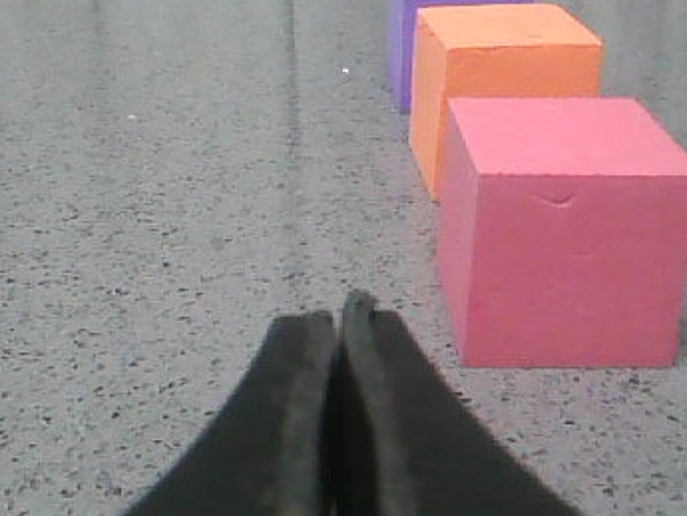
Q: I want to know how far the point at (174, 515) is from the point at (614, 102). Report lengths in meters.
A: 0.253
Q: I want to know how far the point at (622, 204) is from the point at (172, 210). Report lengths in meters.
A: 0.175
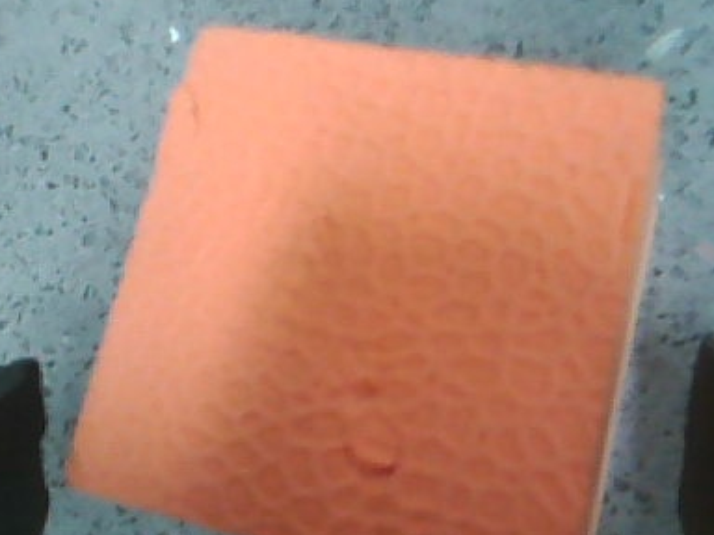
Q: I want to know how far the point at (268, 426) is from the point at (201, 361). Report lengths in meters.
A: 0.011
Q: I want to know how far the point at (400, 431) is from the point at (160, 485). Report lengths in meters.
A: 0.029
